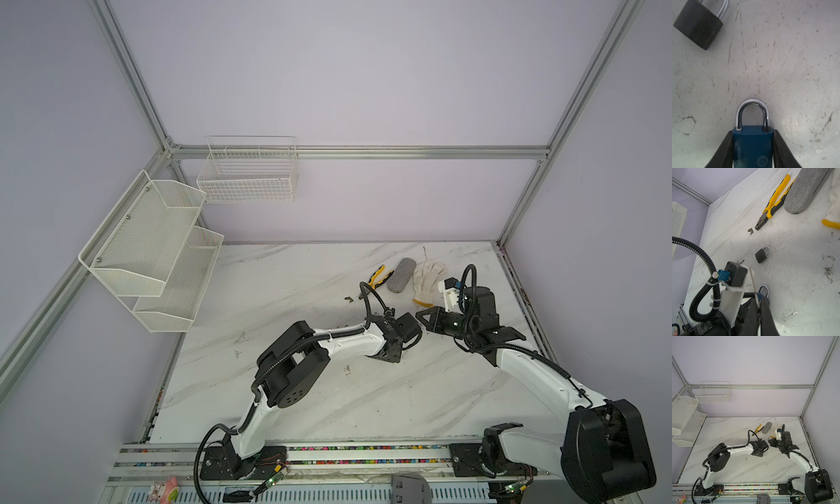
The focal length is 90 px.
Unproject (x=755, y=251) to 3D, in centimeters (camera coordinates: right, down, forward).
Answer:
(-0.3, -0.1, 30.8)

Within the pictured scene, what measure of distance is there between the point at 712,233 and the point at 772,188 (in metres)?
0.419

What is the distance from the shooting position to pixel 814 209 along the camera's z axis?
21.0 cm

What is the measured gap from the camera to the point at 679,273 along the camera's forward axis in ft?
2.139

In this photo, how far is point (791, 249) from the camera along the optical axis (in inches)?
9.02

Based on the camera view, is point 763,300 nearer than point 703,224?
Yes

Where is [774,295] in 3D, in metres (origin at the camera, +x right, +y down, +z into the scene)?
(0.045, 0.100, 0.233)

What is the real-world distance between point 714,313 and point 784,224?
0.787ft

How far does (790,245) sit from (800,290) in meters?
0.099

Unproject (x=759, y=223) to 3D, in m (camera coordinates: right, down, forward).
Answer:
(0.010, -0.085, 0.301)

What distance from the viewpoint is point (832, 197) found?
18.3cm

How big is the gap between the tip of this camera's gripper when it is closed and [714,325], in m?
0.109

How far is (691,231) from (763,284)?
0.690m

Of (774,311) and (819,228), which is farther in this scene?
(774,311)

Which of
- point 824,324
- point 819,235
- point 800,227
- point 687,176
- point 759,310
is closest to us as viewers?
point 759,310

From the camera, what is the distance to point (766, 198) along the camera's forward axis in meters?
0.326

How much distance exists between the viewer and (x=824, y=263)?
0.588 feet

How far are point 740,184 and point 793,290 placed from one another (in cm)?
51.0

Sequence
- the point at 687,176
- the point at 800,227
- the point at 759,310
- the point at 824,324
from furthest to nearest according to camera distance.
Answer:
the point at 687,176 > the point at 800,227 > the point at 824,324 > the point at 759,310

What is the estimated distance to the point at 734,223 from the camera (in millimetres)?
427

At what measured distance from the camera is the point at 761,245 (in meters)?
0.294

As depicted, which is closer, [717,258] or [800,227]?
[800,227]

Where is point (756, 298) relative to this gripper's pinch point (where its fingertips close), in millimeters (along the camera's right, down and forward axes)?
(-1, -6, -4)

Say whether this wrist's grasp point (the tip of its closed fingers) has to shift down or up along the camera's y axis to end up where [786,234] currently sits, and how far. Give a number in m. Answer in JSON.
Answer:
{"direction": "up", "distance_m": 0.092}

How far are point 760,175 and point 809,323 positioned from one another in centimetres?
47.0

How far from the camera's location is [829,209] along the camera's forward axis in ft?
0.609

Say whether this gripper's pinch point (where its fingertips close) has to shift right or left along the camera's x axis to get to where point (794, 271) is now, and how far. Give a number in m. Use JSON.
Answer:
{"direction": "right", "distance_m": 0.088}
